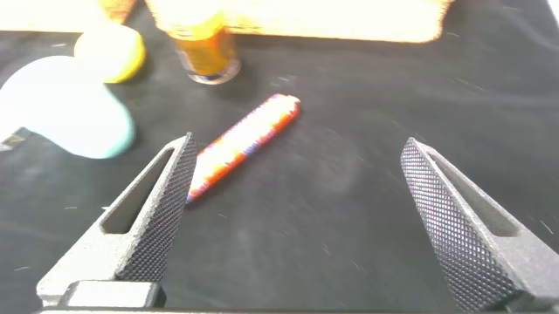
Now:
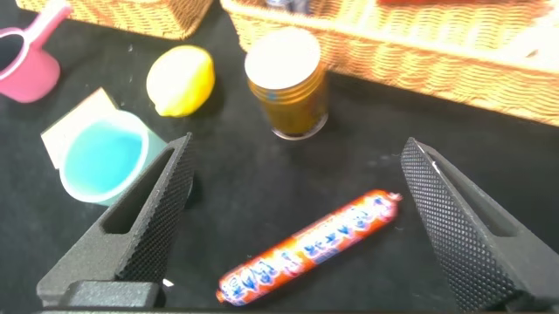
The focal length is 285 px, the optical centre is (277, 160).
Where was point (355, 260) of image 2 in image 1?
[273, 151]
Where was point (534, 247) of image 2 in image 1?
on the gripper
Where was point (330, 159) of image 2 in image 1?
[245, 90]
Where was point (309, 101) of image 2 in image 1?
[217, 38]
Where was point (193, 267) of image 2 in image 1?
hidden
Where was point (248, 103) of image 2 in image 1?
[174, 65]
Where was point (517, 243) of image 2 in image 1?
on the gripper
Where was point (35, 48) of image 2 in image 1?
out of view
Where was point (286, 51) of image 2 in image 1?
[192, 0]
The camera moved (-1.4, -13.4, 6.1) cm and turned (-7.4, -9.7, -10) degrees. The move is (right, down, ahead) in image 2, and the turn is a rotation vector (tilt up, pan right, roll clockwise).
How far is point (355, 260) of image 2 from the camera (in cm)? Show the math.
Same point in image 1: (273, 151)
Lens distortion: small
Corrected for the turn = (273, 151) rotated by (7.4, 9.7, 10) degrees = (327, 117)
Disparity in y = 117 − 260 = -143 px
Pixels from centre = 117 − 160 = -43 px
Depth = (focal length × move down − pixels from centre × move ahead) / disparity = (285 × (-13.4) − (-43) × 6.1) / (-143) = (-3819 − (-262.3)) / (-143) = -3556.7 / (-143) = 24.9 cm
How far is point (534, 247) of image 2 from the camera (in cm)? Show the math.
Same point in image 1: it moves with the camera, so can't triangulate
Depth ≈ 7.3 cm
